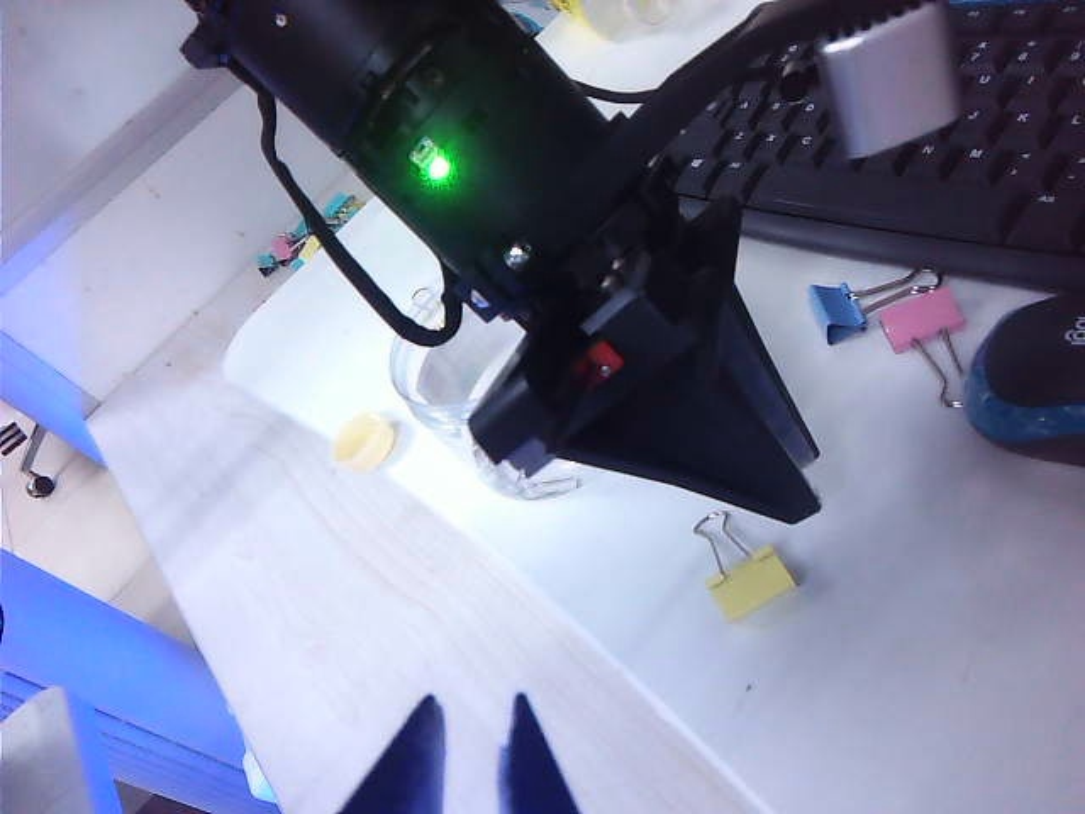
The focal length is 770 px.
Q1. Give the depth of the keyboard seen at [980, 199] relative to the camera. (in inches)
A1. About 11.5 inches.

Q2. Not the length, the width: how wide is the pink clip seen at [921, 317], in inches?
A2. About 0.7 inches.

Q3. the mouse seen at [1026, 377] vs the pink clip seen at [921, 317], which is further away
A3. The pink clip.

